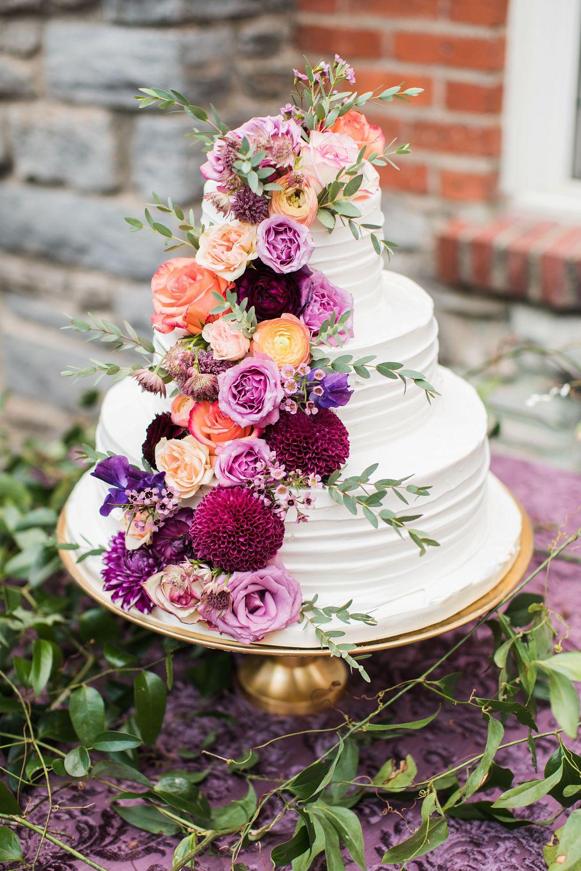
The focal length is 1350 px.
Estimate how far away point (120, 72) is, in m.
1.85
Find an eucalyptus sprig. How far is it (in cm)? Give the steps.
Location: (368, 364)
Opposite edges: (312, 352), (438, 392)
Apparent size = √((438 - 312)² + (392 - 352)²) = 132 px
True size ≈ 10.6 cm
Distance from the camera = focal length · true size / apparent size = 1350 · 10.6 / 132 = 108.4 cm
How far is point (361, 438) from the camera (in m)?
1.12
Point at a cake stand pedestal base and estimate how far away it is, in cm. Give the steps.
Location: (292, 683)
Opposite edges: (238, 682), (346, 684)
Apparent size = √((346 - 238)² + (684 - 682)²) = 108 px
True size ≈ 10.0 cm
Distance from the camera = focal length · true size / apparent size = 1350 · 10.0 / 108 = 125.0 cm
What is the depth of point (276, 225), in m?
1.06
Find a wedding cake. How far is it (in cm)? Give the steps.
Location: (288, 406)
Opposite edges: (297, 70), (302, 645)
Apparent size = √((302 - 297)² + (645 - 70)²) = 575 px
True size ≈ 46.5 cm
Distance from the camera = focal length · true size / apparent size = 1350 · 46.5 / 575 = 109.2 cm
